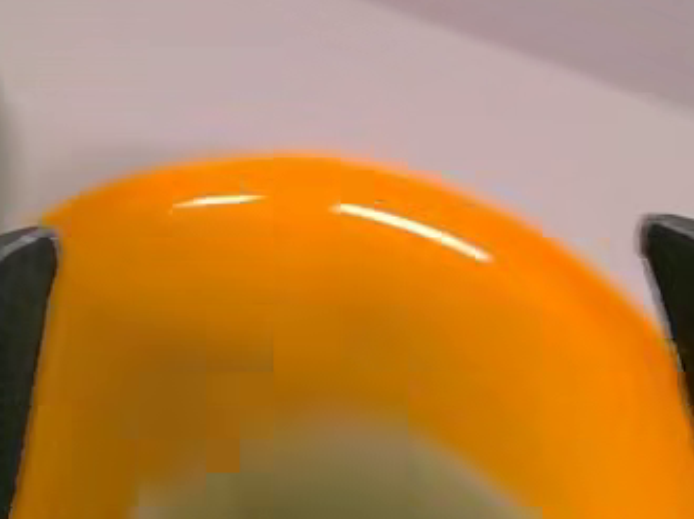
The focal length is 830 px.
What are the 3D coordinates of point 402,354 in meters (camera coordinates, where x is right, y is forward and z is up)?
(0.014, 0.220, -0.024)

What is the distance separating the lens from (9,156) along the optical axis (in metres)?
0.23

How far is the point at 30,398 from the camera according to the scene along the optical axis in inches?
3.51

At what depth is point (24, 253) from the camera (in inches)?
3.39

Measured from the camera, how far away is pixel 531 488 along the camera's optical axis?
20.1 cm

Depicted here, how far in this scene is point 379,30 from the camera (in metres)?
0.34

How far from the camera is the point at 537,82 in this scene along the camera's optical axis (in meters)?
0.34

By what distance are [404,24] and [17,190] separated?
0.19 metres

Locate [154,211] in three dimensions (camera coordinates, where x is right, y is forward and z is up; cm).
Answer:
(-5.0, 21.5, 1.3)

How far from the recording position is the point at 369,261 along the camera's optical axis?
0.767ft

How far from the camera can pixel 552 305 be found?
23.8 centimetres

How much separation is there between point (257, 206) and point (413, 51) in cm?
13.3

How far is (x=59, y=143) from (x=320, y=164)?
78mm

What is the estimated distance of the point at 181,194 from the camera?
22.0cm

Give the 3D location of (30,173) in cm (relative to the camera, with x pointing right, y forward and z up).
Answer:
(-9.0, 22.9, 2.5)
